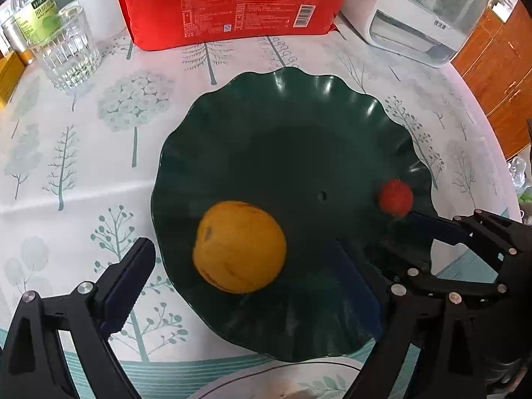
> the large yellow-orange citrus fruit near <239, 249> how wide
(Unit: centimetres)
Roughly 5.0 centimetres.
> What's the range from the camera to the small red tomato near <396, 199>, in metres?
Its depth is about 0.146 metres.
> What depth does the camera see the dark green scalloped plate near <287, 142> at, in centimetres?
The dark green scalloped plate near <287, 142> sits about 18.8 centimetres away.
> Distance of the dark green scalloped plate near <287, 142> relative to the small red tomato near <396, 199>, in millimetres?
roughly 103 millimetres
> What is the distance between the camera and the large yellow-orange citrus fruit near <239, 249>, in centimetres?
Roughly 11.1 centimetres.
